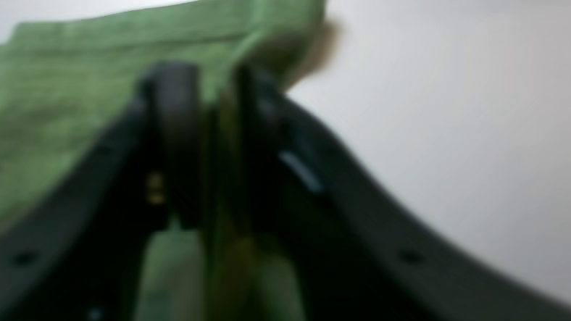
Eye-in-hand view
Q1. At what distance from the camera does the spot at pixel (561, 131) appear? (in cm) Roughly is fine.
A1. 9 cm

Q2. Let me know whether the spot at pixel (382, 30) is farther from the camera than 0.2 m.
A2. No

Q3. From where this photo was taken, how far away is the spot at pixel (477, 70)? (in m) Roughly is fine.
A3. 0.10 m

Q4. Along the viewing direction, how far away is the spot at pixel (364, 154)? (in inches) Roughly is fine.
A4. 4 in

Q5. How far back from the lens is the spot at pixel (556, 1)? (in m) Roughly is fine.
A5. 0.10 m

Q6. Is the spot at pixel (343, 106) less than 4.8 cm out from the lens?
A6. No

